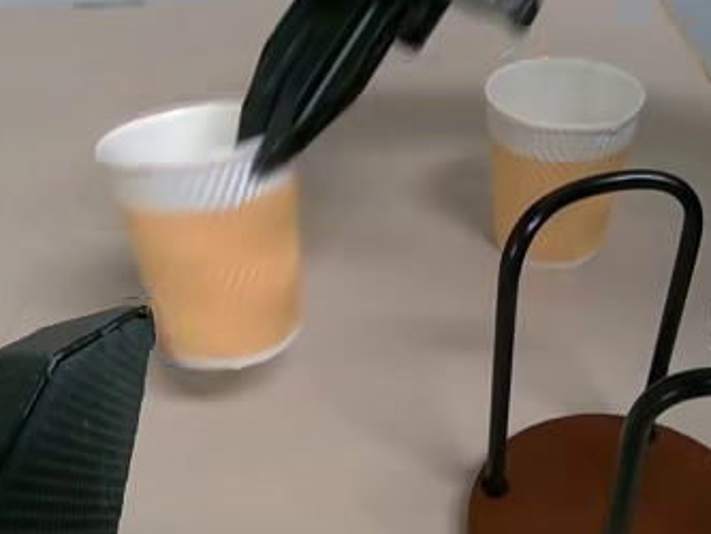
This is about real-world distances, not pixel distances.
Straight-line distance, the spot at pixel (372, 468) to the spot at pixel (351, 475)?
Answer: about 0.9 cm
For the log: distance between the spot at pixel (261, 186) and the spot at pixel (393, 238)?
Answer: about 14.4 cm
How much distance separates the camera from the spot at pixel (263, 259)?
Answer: about 31.8 cm
